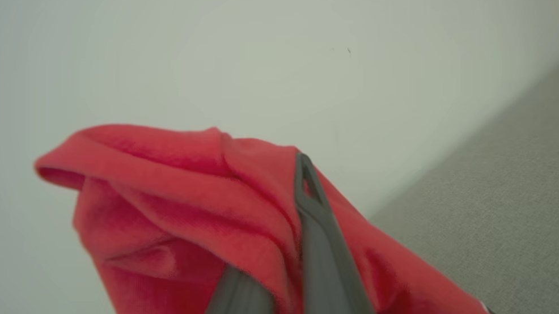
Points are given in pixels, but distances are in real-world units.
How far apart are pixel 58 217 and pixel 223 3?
0.35m

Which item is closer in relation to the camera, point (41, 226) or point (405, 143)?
point (41, 226)

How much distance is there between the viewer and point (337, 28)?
0.41 metres

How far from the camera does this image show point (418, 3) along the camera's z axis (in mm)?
440

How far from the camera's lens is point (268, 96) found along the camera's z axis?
407 mm

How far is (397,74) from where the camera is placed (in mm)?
470

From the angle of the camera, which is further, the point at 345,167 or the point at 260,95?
the point at 345,167

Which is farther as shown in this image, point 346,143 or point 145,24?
point 346,143

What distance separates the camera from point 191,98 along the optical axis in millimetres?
373

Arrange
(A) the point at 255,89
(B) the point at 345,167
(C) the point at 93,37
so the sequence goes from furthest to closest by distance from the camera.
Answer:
(B) the point at 345,167 → (A) the point at 255,89 → (C) the point at 93,37

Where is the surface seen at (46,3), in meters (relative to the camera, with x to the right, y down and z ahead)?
(-0.254, -0.168, 0.291)

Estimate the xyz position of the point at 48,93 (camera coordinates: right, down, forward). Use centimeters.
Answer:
(-27.0, -7.4, 31.8)

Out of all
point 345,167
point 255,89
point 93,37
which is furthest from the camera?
point 345,167

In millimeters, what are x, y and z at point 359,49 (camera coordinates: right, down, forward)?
(122, -166, 430)

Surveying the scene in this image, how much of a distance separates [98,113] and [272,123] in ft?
0.75

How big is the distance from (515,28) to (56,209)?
32.69 inches

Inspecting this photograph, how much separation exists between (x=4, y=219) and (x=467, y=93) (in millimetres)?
764

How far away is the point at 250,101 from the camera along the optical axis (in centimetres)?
40.1

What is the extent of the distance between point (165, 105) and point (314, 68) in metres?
0.22

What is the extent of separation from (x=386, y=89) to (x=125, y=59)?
15.36 inches

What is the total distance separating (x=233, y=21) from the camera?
1.179 feet

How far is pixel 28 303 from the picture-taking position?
0.39 m

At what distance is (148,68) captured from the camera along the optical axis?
345 millimetres
